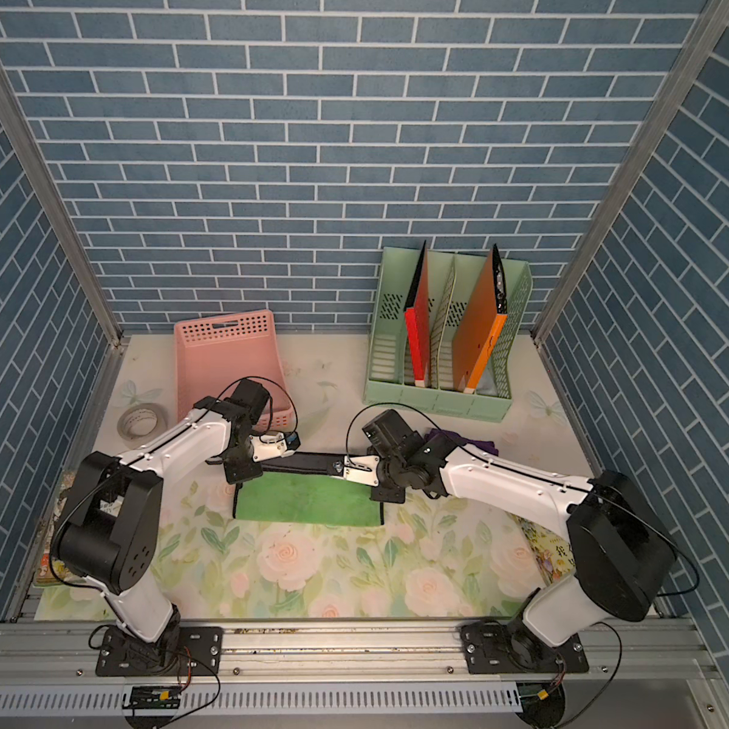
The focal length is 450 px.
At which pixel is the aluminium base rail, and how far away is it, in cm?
(350, 674), 73.7 cm
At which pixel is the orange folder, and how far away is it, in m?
(473, 348), 0.935 m
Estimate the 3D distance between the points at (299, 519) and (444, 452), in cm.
36.9
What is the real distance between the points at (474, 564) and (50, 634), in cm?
77.5
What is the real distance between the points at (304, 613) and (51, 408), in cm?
67.9
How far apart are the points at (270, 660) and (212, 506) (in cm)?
30.0
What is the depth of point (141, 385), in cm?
112.9
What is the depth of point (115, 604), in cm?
54.0
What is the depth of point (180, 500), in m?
0.918
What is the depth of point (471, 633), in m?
0.764
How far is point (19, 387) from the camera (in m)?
0.858
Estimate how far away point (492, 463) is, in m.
0.574
